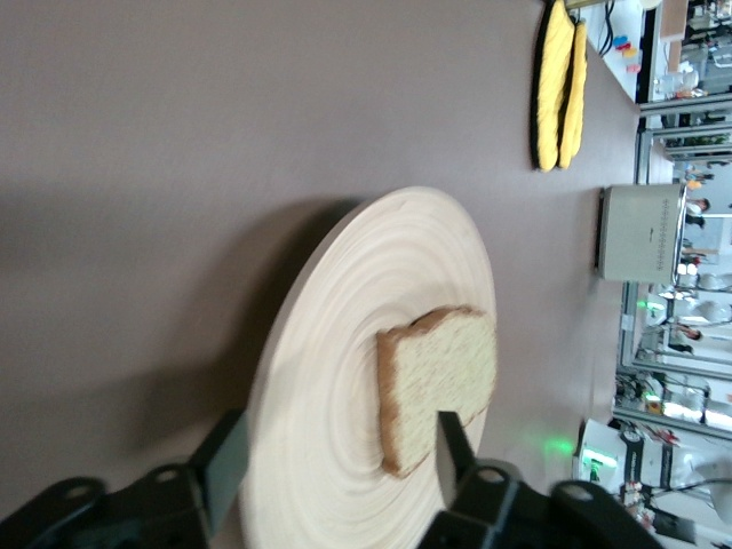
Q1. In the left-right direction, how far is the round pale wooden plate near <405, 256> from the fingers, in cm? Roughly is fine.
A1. Approximately 4 centimetres right.

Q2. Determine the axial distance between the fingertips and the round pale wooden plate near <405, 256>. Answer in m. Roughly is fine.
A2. About 0.17 metres, forward only.

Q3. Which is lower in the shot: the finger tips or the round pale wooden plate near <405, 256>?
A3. The finger tips are lower in the shot.

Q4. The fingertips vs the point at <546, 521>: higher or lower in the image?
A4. In the image, the fingertips appear higher than the point at <546, 521>.

